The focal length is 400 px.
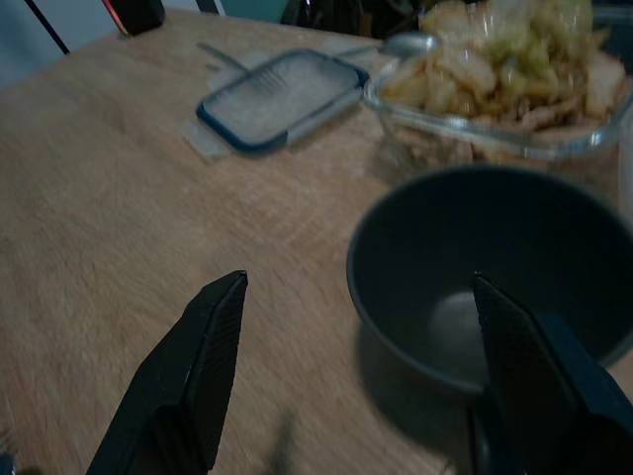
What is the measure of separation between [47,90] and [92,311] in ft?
1.642

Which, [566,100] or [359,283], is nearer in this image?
[359,283]

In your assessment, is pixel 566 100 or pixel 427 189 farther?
pixel 566 100

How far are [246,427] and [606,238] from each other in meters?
0.173

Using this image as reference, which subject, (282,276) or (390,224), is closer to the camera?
(390,224)

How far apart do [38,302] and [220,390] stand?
0.279 meters

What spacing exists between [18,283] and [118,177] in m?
0.123

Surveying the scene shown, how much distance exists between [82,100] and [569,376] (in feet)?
2.061

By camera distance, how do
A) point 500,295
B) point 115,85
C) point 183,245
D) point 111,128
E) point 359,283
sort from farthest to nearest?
point 115,85 → point 111,128 → point 183,245 → point 359,283 → point 500,295

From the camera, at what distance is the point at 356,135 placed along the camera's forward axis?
0.324 metres

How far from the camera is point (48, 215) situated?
36.4 cm

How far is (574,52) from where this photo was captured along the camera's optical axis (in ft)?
0.797

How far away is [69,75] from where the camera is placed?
619 millimetres

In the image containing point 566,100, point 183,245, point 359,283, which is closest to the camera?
point 359,283

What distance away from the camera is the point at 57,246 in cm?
32.8

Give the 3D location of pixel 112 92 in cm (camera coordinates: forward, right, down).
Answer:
(52.6, -27.6, -19.0)

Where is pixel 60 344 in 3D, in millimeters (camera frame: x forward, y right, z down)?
(257, -168, 72)

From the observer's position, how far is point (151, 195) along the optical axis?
0.341 metres

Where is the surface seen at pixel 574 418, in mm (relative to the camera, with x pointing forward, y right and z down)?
(64, 42, 30)

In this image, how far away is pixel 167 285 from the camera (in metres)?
0.266

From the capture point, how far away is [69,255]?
0.316 meters

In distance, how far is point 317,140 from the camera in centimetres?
33.2
